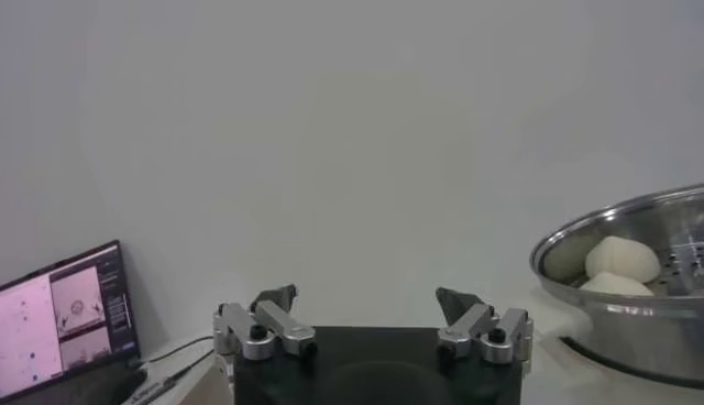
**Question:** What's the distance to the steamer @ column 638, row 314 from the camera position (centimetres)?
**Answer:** 28.2 cm

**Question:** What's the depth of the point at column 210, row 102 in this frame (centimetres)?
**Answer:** 75.9 cm

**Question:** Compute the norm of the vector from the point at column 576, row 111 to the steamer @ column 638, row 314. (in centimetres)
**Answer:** 47.7 cm

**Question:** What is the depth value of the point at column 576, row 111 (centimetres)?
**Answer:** 64.6 cm

